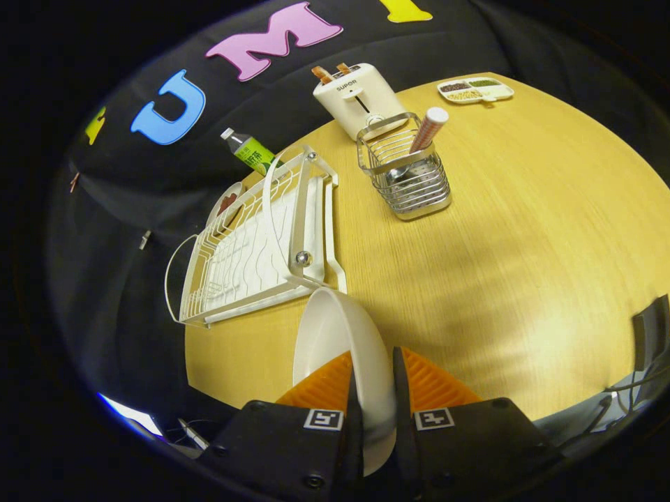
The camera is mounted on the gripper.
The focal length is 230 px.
1. Is the spot at 274,206 less than 70 centimetres away from where the picture was taken? Answer in JSON.
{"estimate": true}
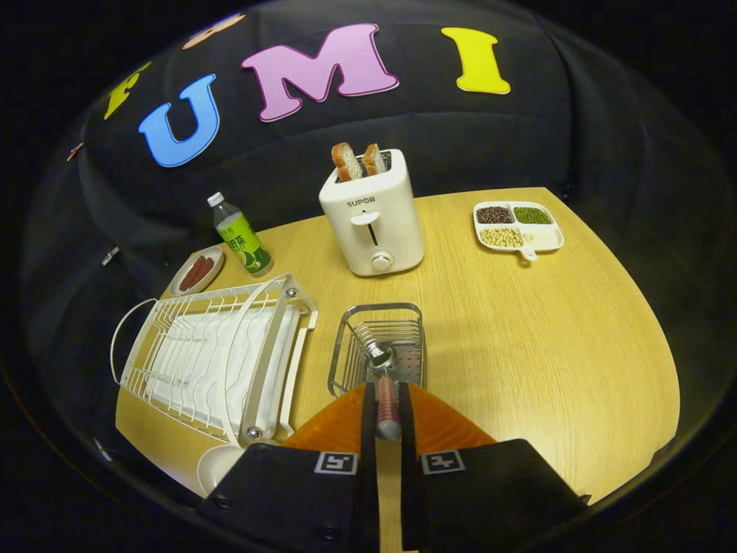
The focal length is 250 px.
2. Is the spot at 249,167 less than 31 centimetres away from where the picture was taken? Answer in JSON.
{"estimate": false}
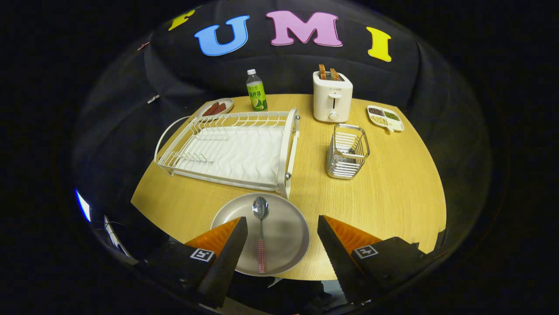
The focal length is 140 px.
3. Is the spot at 369,181 less than 15 centimetres away from where the picture was taken? Answer in JSON.
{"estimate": false}
